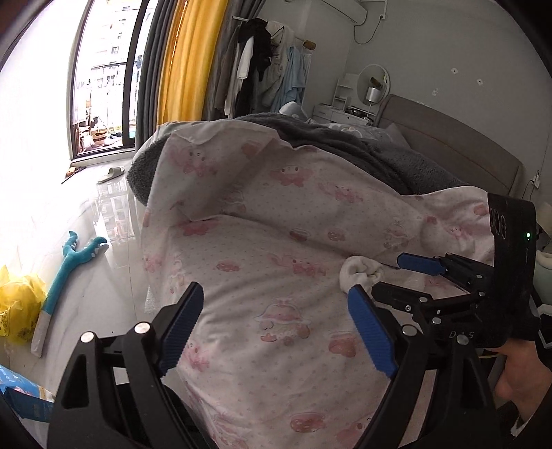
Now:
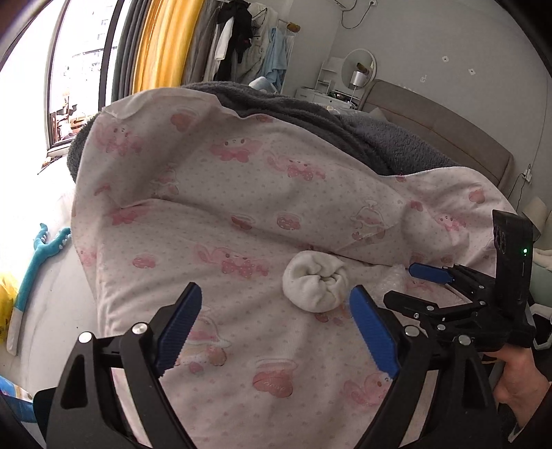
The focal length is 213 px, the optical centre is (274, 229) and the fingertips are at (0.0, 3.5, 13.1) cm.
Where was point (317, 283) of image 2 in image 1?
[366, 277]
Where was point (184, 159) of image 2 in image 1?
[247, 182]
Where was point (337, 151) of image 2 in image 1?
[369, 177]
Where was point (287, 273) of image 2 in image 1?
[344, 271]
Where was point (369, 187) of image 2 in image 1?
[395, 206]
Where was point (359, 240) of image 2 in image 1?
[389, 249]
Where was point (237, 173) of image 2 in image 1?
[295, 196]
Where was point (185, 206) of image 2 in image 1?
[250, 221]
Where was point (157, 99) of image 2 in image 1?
[227, 130]
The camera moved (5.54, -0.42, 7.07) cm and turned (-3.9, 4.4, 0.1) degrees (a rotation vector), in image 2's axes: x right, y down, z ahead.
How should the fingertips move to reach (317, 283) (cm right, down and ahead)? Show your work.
In image 1: (366, 277)
Lens distortion: too large to triangulate
Depth by eye ≈ 17.3 cm
Right of the camera ≈ 3.7 cm
Down from the camera ≈ 4.6 cm
Offset = (right, down, depth) − fingertips = (3.7, 4.6, 17.3) − (0.0, 3.5, 13.1) = (3.7, 1.1, 4.2) cm
Between the fingers? no
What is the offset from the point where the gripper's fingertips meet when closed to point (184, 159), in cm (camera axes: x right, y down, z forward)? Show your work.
In image 1: (247, 182)
Lens distortion: too large to triangulate
Depth by eye ≈ 25.6 cm
Right of the camera ≈ -12.1 cm
Down from the camera ≈ -9.3 cm
Offset = (right, down, depth) − fingertips = (-12.1, -9.3, 25.6) − (0.0, 3.5, 13.1) = (-12.1, -12.8, 12.5) cm
Between the fingers? no
